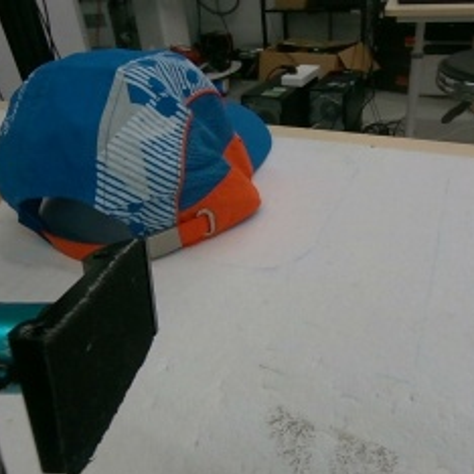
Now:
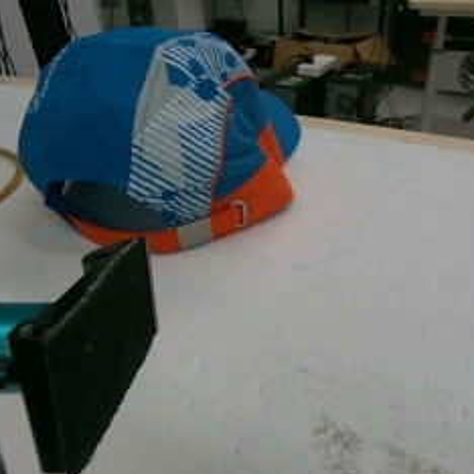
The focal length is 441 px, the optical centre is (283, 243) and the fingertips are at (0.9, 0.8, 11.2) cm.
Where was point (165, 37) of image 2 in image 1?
[128, 58]
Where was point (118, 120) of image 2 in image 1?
[83, 139]
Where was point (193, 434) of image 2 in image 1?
[156, 429]
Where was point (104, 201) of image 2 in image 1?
[75, 216]
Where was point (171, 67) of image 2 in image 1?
[132, 86]
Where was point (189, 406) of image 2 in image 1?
[153, 403]
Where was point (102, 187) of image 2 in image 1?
[72, 203]
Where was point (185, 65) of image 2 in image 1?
[145, 84]
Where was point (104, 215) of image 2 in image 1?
[76, 230]
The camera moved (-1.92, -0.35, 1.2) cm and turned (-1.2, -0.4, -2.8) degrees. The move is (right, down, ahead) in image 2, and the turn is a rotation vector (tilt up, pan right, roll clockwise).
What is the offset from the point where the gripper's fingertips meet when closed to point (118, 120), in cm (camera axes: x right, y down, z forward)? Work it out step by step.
In image 1: (83, 139)
Lens distortion: small
Without the rotation = (83, 139) rotated by (1.2, 0.4, 2.8) degrees = (91, 120)
Disparity in x = 91 - 118 = -27 px
Pixels from centre = 91 - 283 = -192 px
Depth = (focal length × move right - pixels from centre × move ahead) / disparity = (441 × (-1.92) - (-192) × 1.2) / (-27) = (-846.72 - (-230.4)) / (-27) = -616.32 / (-27) = 22.8 cm
Right of the camera = (x - centre x) × depth / focal length = (118 - 283) × 22.8 / 441 = -8.5 cm
Down from the camera = (y - centre y) × depth / focal length = (120 - 243) × 22.8 / 441 = -6.4 cm
Offset = (right, down, depth) - fingertips = (-8.5, -6.4, 22.8) - (0.9, 0.8, 11.2) = (-9.4, -7.2, 11.6) cm
Between the fingers? no
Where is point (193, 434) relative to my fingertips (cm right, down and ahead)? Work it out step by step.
In image 1: (156, 429)
Lens distortion: small
Without the rotation = (156, 429) rotated by (1.2, 0.4, 2.8) degrees = (152, 412)
Disparity in x = 152 - 193 = -41 px
Pixels from centre = 152 - 283 = -131 px
Depth = (focal length × move right - pixels from centre × move ahead) / disparity = (441 × (-1.92) - (-131) × 1.2) / (-41) = (-846.72 - (-157.2)) / (-41) = -689.52 / (-41) = 16.8 cm
Right of the camera = (x - centre x) × depth / focal length = (193 - 283) × 16.8 / 441 = -3.4 cm
Down from the camera = (y - centre y) × depth / focal length = (434 - 243) × 16.8 / 441 = 7.3 cm
Offset = (right, down, depth) - fingertips = (-3.4, 7.3, 16.8) - (0.9, 0.8, 11.2) = (-4.3, 6.5, 5.6) cm
Between the fingers? no
